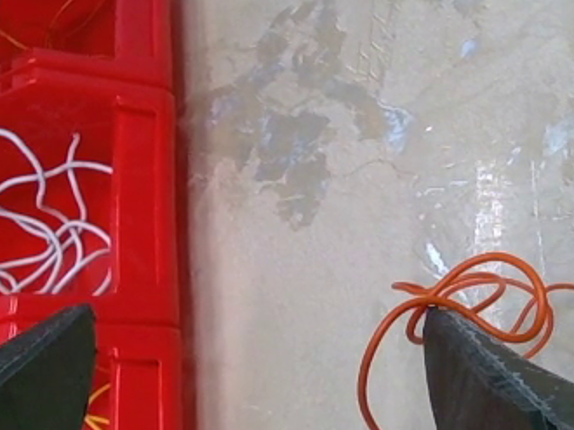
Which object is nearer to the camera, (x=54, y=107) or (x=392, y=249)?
(x=392, y=249)

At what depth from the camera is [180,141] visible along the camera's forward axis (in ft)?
1.190

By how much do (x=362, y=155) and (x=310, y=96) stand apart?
0.153ft

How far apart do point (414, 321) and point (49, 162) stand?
212 millimetres

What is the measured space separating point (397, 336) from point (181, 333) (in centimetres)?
10.6

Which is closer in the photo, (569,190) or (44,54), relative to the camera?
(569,190)

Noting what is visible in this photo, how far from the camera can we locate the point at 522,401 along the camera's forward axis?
0.092m

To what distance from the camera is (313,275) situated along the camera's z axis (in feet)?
0.978

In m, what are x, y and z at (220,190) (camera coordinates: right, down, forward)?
(-0.033, -0.012, 0.339)

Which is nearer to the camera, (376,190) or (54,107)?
(376,190)

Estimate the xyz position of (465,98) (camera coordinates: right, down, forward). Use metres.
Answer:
(0.077, -0.051, 0.294)

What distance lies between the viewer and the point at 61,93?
12.53 inches

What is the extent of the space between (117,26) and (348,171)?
14.2 cm

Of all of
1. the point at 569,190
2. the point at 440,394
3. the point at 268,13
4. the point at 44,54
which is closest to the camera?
the point at 440,394

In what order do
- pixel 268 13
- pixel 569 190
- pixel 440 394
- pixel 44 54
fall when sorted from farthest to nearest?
pixel 268 13 → pixel 44 54 → pixel 569 190 → pixel 440 394

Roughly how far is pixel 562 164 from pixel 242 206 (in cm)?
14.6

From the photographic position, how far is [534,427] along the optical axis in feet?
0.278

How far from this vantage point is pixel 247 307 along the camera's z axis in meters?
0.308

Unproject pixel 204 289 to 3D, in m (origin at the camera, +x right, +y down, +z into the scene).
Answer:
(-0.039, 0.035, 0.322)

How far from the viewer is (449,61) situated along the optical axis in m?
0.304

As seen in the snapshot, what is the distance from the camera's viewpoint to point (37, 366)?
0.114 m

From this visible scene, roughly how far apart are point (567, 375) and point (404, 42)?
0.166 m

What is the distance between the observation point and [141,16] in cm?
35.2
